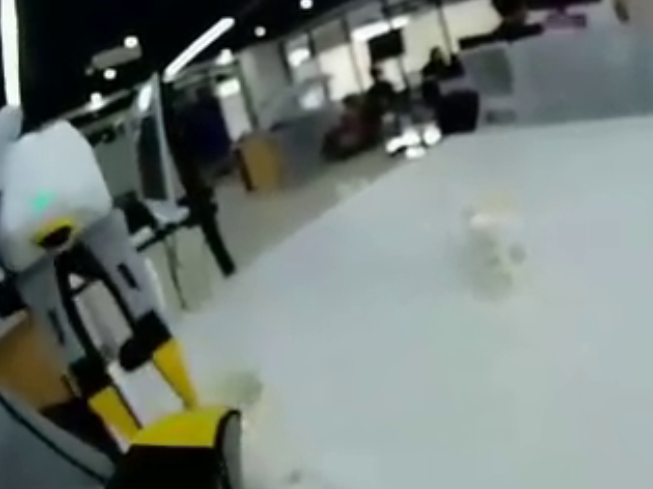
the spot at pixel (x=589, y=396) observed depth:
26.7 centimeters
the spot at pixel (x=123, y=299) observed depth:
25.6 centimeters
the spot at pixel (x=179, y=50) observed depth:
579.6 centimeters
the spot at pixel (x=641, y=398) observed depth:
23.9 centimeters
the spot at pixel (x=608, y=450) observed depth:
21.9 centimeters
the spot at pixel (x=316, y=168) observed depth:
568.5 centimeters
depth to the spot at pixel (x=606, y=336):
31.1 centimeters
